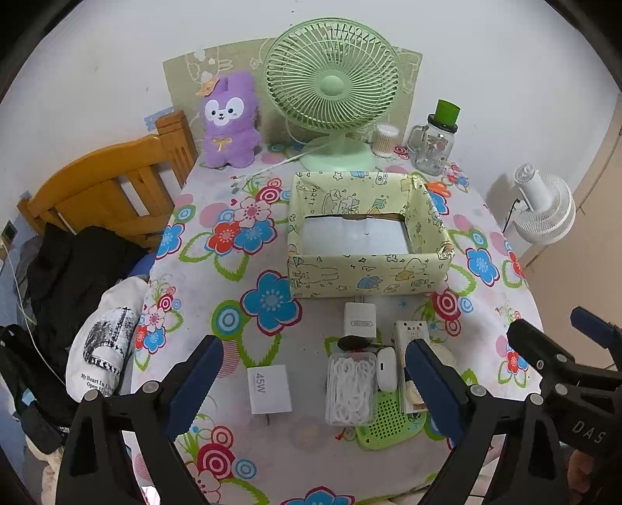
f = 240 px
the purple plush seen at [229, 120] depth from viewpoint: 40 cm
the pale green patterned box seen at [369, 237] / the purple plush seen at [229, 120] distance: 37 cm
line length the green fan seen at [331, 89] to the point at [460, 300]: 37 cm
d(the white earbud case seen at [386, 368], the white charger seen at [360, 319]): 7 cm
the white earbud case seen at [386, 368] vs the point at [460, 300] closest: The white earbud case seen at [386, 368]
